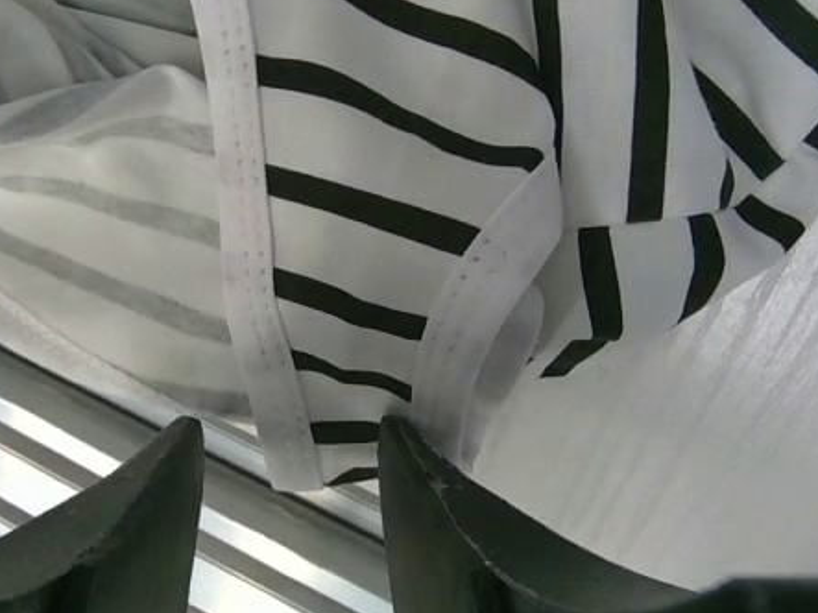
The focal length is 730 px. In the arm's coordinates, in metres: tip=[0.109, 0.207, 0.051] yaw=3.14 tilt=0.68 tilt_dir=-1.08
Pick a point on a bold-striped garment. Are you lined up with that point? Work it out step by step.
Bold-striped garment: pixel (301, 159)
Going straight down, the gripper lands at: (290, 429)
Error right in the image ≈ 0.006 m
Error up in the image ≈ 0.055 m
Image right, in the arm's axes = (cos(yaw), sin(yaw)) = (cos(3.14), sin(3.14)) = (-1.000, 0.002)
Image up, in the arm's axes = (-sin(yaw), cos(yaw)) = (-0.002, -1.000)
Move = error right × image right + error up × image up = 0.006 × (-1.000, 0.002) + 0.055 × (-0.002, -1.000) = (-0.006, -0.055) m
Target = tip + move = (0.109, 0.207) + (-0.006, -0.055) = (0.103, 0.152) m
Distance to move = √((-0.006)² + (-0.055)²) = 0.055 m
Lined up (within 0.02 m)? 0.055 ≥ 0.02, so no
